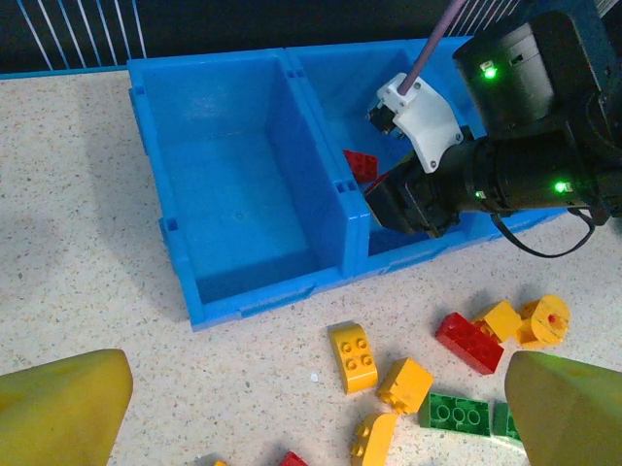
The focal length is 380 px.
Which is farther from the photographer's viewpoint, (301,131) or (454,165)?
(301,131)

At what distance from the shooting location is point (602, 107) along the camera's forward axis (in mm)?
196

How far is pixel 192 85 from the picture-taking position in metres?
0.376

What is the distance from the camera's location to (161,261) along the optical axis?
381mm

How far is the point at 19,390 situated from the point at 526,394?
0.104 metres

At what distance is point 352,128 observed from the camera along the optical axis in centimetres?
50.6

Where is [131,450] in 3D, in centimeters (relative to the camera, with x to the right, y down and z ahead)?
(-14.8, 18.1, 30.9)

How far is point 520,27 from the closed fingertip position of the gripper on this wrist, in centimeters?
20.9

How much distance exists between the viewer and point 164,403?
12.95 inches

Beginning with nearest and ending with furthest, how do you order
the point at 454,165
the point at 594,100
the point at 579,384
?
the point at 579,384
the point at 594,100
the point at 454,165

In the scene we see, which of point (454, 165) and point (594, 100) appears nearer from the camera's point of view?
point (594, 100)

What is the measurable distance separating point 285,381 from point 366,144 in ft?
1.018

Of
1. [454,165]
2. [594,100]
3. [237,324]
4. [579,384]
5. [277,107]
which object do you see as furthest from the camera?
[277,107]

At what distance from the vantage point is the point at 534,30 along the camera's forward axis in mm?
197

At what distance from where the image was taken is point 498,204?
0.273 m

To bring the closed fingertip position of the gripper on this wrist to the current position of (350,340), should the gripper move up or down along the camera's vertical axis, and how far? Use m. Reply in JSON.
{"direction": "down", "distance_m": 0.071}

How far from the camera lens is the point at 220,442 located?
325mm

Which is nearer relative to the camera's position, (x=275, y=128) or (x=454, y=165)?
(x=454, y=165)

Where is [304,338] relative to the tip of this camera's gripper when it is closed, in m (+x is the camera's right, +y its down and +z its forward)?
(-0.008, 0.072, 0.286)

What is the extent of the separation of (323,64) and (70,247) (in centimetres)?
32.2

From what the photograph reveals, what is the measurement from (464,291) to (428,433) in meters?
0.161

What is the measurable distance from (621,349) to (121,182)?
2.021 feet

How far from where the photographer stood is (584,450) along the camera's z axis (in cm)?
6.7

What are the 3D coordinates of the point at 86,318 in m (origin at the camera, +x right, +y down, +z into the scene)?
(-0.206, 0.079, 0.344)

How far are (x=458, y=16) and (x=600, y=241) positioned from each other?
0.419 m

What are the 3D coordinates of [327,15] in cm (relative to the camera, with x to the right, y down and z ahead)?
(2.3, -31.1, 53.8)

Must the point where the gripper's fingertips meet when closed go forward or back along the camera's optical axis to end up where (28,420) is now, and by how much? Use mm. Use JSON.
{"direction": "back", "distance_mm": 31}
